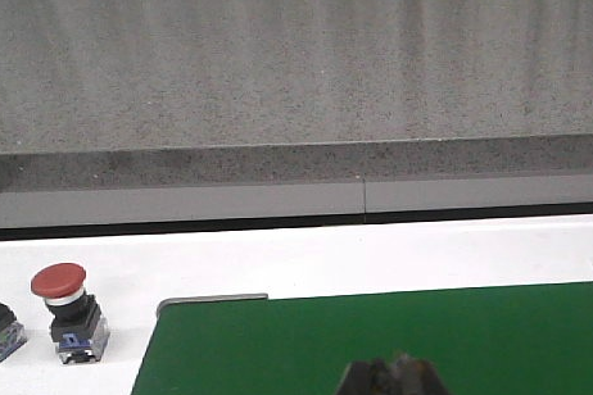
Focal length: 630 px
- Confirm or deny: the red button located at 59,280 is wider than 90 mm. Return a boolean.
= false
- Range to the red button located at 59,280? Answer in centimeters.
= 47.2
